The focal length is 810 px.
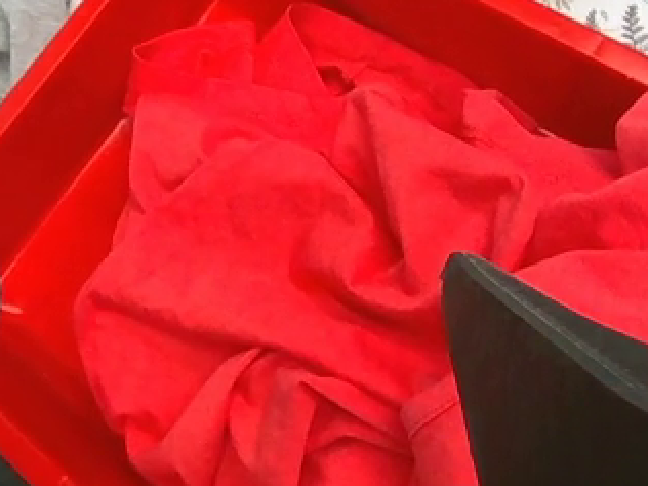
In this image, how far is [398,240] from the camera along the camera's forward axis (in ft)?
1.033

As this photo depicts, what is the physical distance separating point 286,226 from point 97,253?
13.1 cm

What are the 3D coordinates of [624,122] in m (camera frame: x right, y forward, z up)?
(0.106, 0.299, 0.044)

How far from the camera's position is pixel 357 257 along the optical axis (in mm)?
328

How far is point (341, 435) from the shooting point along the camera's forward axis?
1.008 feet

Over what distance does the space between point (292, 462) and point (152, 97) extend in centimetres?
18.9

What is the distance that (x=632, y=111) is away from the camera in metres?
0.308

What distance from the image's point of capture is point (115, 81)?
423 millimetres

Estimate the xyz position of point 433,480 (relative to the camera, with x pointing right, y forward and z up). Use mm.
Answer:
(35, 275, -77)

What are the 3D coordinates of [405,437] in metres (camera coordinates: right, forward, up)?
(0.028, 0.302, -0.069)

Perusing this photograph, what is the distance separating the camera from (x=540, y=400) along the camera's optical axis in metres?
0.108

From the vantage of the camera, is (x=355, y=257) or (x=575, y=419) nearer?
(x=575, y=419)

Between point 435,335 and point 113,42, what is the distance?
223 mm

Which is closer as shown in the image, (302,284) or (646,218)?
(646,218)

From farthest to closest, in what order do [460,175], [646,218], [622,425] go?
[460,175] → [646,218] → [622,425]

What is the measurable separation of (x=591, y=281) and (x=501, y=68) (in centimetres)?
16.6

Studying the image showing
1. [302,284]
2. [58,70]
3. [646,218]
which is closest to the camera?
[646,218]

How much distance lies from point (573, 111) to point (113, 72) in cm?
23.1

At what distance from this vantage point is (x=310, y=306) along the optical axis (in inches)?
13.61

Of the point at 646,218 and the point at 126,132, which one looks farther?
the point at 126,132

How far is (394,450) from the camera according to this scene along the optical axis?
0.305m

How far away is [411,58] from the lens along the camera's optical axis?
430mm

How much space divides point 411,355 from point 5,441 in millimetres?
174
